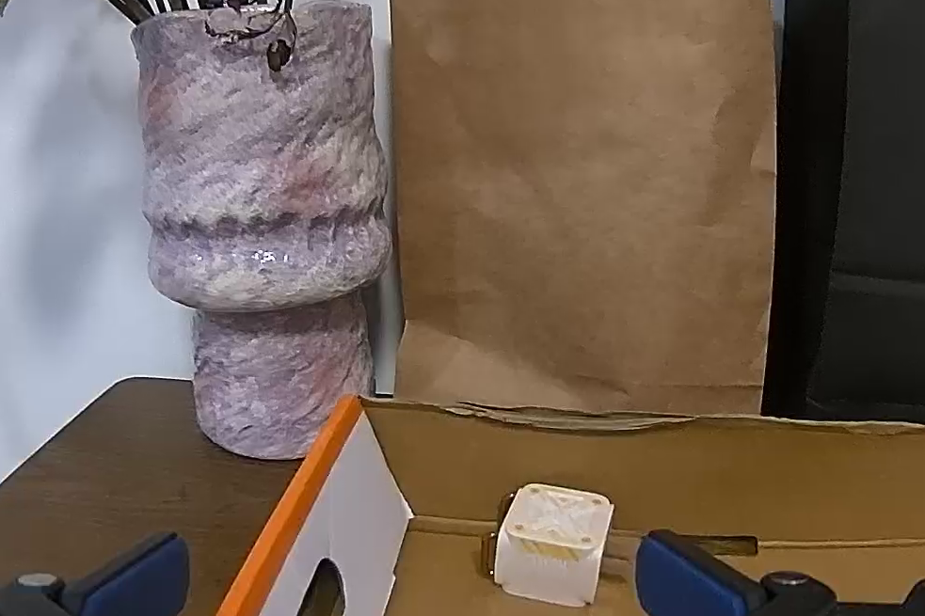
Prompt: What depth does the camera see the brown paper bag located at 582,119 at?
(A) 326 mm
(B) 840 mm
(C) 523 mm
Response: (A)

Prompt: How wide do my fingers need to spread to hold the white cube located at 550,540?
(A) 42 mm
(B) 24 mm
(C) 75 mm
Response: (A)

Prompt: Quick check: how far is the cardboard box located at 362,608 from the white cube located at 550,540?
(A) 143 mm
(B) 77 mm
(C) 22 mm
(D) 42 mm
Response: (B)

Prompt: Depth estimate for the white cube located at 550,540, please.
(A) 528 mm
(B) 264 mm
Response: (B)

